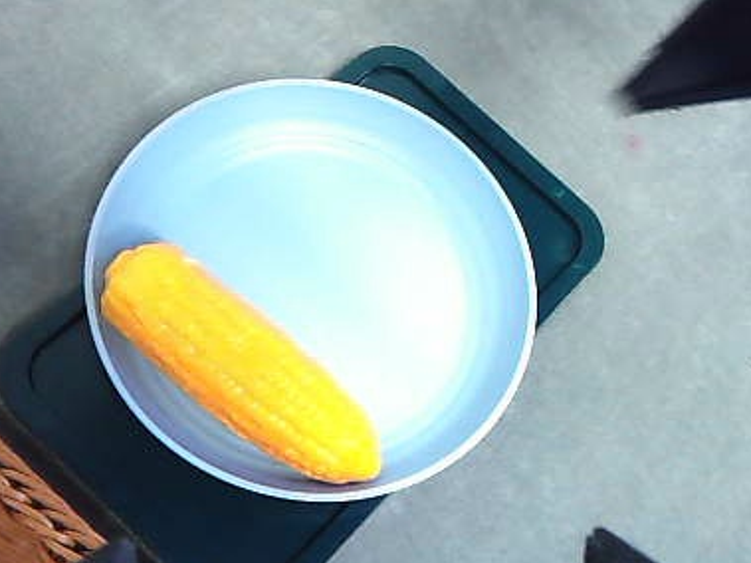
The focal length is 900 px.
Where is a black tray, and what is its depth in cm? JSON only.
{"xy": [244, 550], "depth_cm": 37.9}
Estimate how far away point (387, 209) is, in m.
0.445
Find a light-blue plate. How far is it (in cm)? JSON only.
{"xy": [333, 203], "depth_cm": 44.2}
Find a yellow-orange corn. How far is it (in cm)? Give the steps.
Location: (232, 359)
Edges: (115, 258), (369, 477)
Span in the image = sqrt((369 - 115)^2 + (477 - 258)^2) = 335 px
Real span ≈ 14.0 cm
Distance = focal length * real span / span in the image = 900 * 14.0 / 335 = 37.6 cm
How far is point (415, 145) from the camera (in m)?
0.441
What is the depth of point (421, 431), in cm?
40.4
